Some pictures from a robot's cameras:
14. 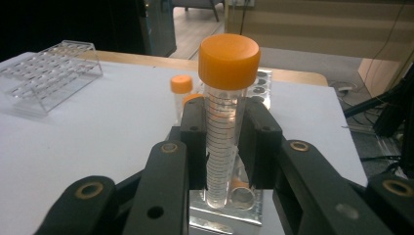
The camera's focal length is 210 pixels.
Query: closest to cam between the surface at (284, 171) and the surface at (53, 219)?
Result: surface at (53, 219)
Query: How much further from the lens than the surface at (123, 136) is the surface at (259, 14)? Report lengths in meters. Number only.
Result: 1.072
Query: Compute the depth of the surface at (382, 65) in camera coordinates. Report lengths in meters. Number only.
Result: 1.454
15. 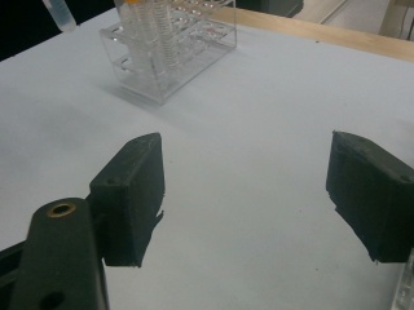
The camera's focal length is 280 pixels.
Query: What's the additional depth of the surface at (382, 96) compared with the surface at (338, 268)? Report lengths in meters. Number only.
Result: 0.112
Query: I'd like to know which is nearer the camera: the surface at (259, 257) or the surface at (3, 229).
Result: surface at (259, 257)
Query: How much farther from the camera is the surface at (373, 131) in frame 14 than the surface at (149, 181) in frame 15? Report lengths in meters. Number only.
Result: 1.263
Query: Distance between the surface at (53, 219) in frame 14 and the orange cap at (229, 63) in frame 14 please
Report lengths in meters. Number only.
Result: 0.056
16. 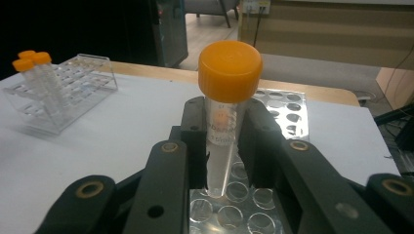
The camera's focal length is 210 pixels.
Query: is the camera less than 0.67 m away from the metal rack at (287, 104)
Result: yep
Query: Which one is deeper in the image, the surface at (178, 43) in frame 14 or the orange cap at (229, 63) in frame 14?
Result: surface at (178, 43) in frame 14
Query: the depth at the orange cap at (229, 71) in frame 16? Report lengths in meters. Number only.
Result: 0.056
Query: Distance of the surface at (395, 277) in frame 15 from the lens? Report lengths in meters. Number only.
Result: 0.179
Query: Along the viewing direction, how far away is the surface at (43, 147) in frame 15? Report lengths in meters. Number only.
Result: 0.308
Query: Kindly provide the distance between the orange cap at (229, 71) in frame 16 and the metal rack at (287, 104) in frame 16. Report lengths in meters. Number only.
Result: 0.242
